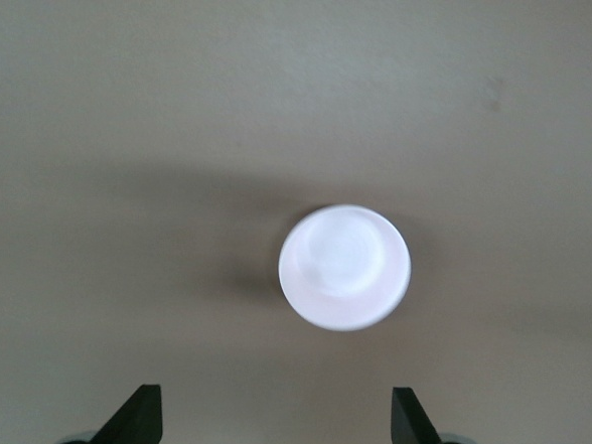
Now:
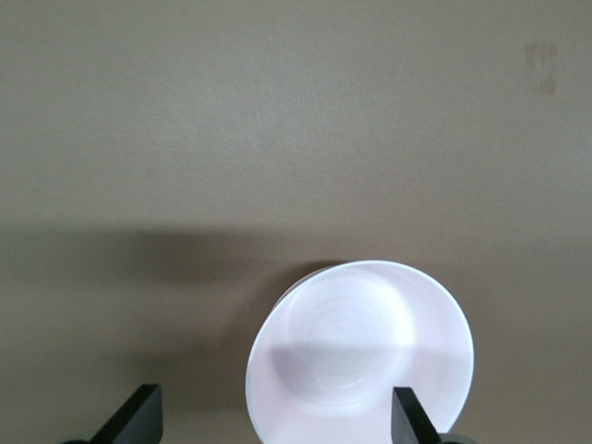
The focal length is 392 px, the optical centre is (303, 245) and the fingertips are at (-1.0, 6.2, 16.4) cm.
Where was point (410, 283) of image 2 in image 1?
[381, 225]
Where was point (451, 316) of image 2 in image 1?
[401, 250]
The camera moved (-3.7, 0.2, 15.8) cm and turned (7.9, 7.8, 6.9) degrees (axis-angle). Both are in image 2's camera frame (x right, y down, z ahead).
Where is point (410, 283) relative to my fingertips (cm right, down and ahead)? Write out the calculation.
Same point in image 1: (381, 225)
Lens distortion: small
Without the rotation = (381, 225) rotated by (-7.9, -7.8, -6.9) degrees = (327, 273)
Parallax in x = 327 - 410 = -83 px
Pixels from centre = 327 - 303 = 24 px
Depth = (focal length * move right - pixels from centre * move ahead) / parallax = (392 * (-3.7) - 24 * 15.8) / (-83) = (-1450.4 - 379.2) / (-83) = -1829.6 / (-83) = 22.0 cm
Right of the camera = (x - centre x) * depth / focal length = (410 - 303) * 22.0 / 392 = 6.0 cm
Down from the camera = (y - centre y) * depth / focal length = (283 - 245) * 22.0 / 392 = 2.1 cm
Offset = (right, down, depth) - fingertips = (6.0, 2.1, 22.0) - (-1.0, 6.2, 16.4) = (7.0, -4.1, 5.6) cm
Between the fingers? no
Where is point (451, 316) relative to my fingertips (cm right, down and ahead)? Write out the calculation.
Same point in image 1: (401, 250)
Lens distortion: small
Without the rotation = (401, 250) rotated by (-7.9, -7.8, -6.9) degrees = (350, 295)
Parallax in x = 350 - 451 = -101 px
Pixels from centre = 350 - 303 = 47 px
Depth = (focal length * move right - pixels from centre * move ahead) / parallax = (392 * (-3.7) - 47 * 15.8) / (-101) = (-1450.4 - 742.6) / (-101) = -2193 / (-101) = 21.7 cm
Right of the camera = (x - centre x) * depth / focal length = (451 - 303) * 21.7 / 392 = 8.2 cm
Down from the camera = (y - centre y) * depth / focal length = (316 - 245) * 21.7 / 392 = 3.9 cm
Offset = (right, down, depth) - fingertips = (8.2, 3.9, 21.7) - (-1.0, 6.2, 16.4) = (9.2, -2.3, 5.3) cm
Between the fingers? no
